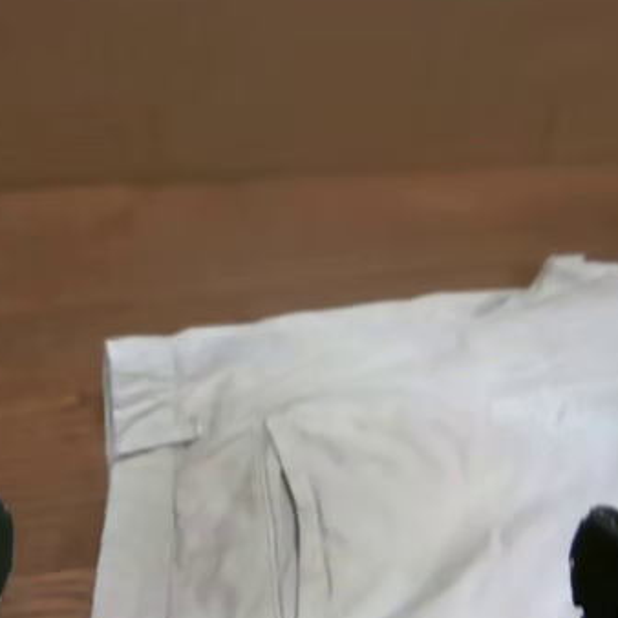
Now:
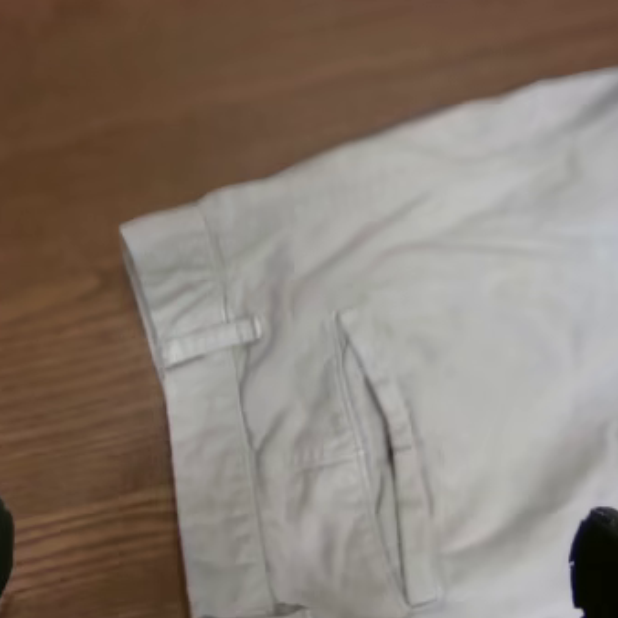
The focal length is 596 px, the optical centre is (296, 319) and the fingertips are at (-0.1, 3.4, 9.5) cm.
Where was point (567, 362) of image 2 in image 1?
[457, 480]
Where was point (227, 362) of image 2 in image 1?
[168, 456]
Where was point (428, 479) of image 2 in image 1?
[329, 561]
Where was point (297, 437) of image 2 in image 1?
[216, 518]
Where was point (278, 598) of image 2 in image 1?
out of view
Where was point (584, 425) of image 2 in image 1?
[471, 528]
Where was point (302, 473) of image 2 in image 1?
[216, 550]
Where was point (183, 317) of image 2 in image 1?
[140, 419]
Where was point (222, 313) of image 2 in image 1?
[172, 418]
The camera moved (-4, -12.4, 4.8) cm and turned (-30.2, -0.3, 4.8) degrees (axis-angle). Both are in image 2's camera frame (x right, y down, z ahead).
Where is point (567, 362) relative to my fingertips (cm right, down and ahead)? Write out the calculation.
In image 1: (457, 480)
Lens distortion: small
Corrected for the turn = (457, 480) rotated by (30.2, 0.3, -4.8) degrees = (461, 144)
Shift in y = 144 - 362 = -218 px
Pixels from centre = 144 - 319 = -175 px
Depth = (focal length × move down - pixels from centre × move ahead) / shift = (596 × (-12.4) - (-175) × 4.8) / (-218) = (-7390.4 - (-840)) / (-218) = -6550.4 / (-218) = 30.0 cm
Right of the camera ≈ 13.8 cm
Down from the camera ≈ 2.2 cm
Offset = (right, down, depth) - fingertips = (13.8, 2.2, 30.0) - (-0.1, 3.4, 9.5) = (13.9, -1.2, 20.5) cm
Would the fingertips close on that exact spot? no
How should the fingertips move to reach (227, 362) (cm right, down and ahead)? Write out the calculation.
In image 1: (168, 456)
Lens distortion: small
Corrected for the turn = (168, 456) rotated by (30.2, 0.3, -4.8) degrees = (168, 145)
Shift in y = 145 - 362 = -217 px
Pixels from centre = 145 - 319 = -174 px
Depth = (focal length × move down - pixels from centre × move ahead) / shift = (596 × (-12.4) - (-174) × 4.8) / (-217) = (-7390.4 - (-835.2)) / (-217) = -6555.2 / (-217) = 30.2 cm
Right of the camera = (x - centre x) × depth / focal length = (227 - 296) × 30.2 / 596 = -3.5 cm
Down from the camera = (y - centre y) × depth / focal length = (362 - 319) × 30.2 / 596 = 2.2 cm
Offset = (right, down, depth) - fingertips = (-3.5, 2.2, 30.2) - (-0.1, 3.4, 9.5) = (-3.4, -1.2, 20.7) cm
Would the fingertips close on that exact spot? no
